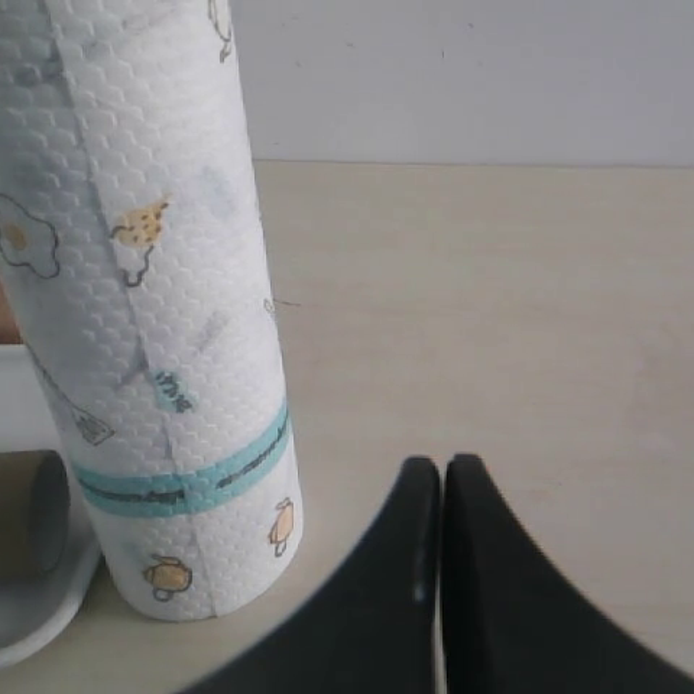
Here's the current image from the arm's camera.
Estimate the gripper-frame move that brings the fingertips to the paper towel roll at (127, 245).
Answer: Getting the fingertips onto the paper towel roll at (127, 245) requires moving 88 mm to the left, 21 mm up and 95 mm forward.
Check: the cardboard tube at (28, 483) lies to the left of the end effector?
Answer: yep
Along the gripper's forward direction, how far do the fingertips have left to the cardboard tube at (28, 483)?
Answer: The approach-axis offset between the TCP and the cardboard tube at (28, 483) is 147 mm.
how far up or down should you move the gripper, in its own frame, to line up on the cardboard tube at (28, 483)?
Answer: The TCP, moving up or down in the tool frame to center on the cardboard tube at (28, 483), needs to go 91 mm down.
